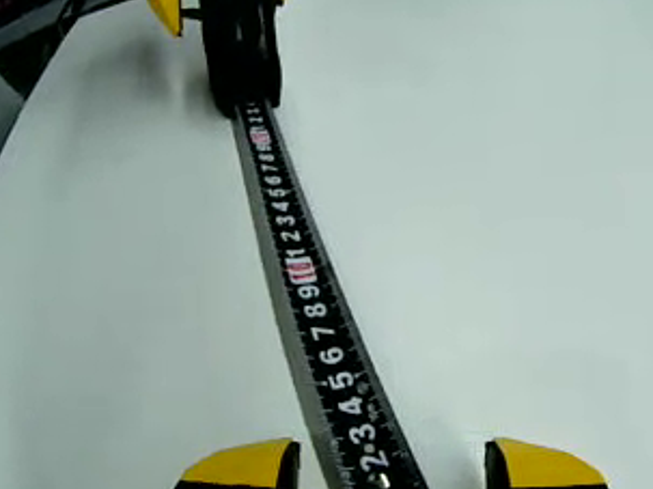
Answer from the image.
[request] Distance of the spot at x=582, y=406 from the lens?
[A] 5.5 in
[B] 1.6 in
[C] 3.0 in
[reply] [A]
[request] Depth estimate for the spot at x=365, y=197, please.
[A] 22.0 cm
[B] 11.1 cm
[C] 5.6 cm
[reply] [A]
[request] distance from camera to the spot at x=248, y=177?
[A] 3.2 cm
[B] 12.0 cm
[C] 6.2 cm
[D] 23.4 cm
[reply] [D]
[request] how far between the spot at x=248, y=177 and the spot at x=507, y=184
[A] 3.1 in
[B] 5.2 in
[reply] [B]
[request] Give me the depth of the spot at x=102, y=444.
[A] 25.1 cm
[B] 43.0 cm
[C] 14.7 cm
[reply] [C]
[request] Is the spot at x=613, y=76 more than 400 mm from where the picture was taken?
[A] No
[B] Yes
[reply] [A]
